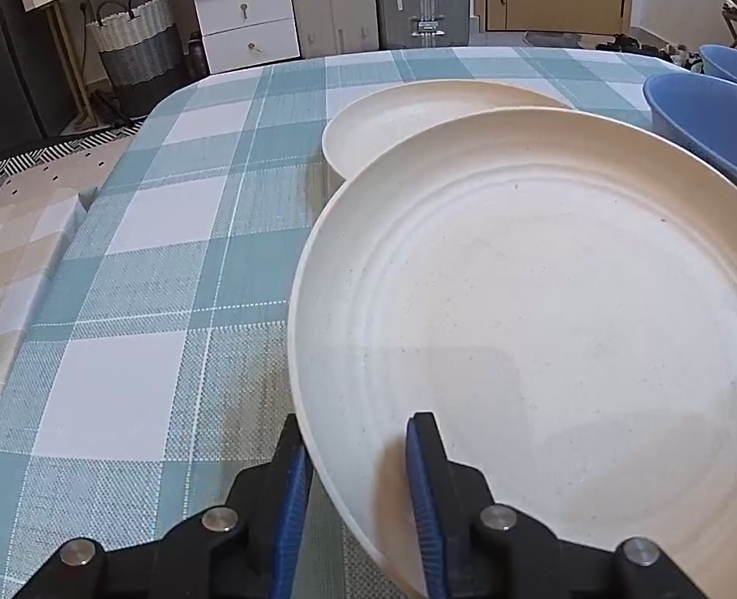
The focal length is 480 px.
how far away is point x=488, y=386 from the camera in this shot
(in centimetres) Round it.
Approximately 15 cm

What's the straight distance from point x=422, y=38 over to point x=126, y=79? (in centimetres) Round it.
Approximately 139 cm

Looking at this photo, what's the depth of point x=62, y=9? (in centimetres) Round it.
Approximately 171 cm

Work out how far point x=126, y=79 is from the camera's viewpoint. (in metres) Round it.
Approximately 1.83 m

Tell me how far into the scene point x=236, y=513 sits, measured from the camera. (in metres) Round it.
Approximately 0.08 m

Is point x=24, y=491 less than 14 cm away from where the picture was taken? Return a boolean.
False

